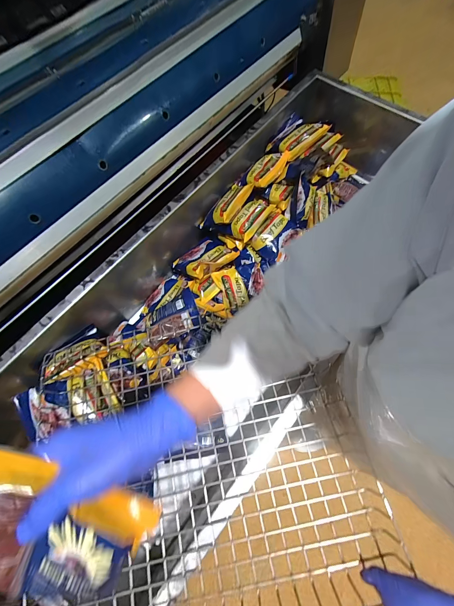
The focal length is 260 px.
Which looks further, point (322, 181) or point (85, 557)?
point (322, 181)

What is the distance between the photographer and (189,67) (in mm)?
532

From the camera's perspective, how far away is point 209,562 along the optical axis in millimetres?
375

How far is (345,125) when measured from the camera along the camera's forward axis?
864 mm

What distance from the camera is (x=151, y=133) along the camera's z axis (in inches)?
20.25

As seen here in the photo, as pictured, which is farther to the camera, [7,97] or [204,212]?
[204,212]

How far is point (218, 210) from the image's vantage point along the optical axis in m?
0.672

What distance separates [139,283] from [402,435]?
671 mm

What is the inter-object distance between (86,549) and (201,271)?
1.751ft

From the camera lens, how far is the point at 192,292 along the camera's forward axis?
70.1 cm

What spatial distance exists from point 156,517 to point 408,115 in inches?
41.51

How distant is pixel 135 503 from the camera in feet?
0.668

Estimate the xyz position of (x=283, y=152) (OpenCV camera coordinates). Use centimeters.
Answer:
(16.0, -42.4, 71.9)

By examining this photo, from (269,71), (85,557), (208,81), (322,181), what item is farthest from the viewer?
(322,181)

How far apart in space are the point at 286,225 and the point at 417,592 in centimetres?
67.6

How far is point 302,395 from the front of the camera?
1.471 feet

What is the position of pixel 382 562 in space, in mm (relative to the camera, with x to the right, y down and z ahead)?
(214, 357, 351)

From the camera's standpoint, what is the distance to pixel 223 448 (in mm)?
432

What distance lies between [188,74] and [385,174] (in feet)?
1.791

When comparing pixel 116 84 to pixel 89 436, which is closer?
pixel 89 436

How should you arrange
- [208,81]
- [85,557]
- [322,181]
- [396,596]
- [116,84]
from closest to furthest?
[85,557] → [396,596] → [116,84] → [208,81] → [322,181]

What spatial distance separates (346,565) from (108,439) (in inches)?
15.84

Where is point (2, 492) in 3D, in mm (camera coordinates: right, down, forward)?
(-162, 137, 184)
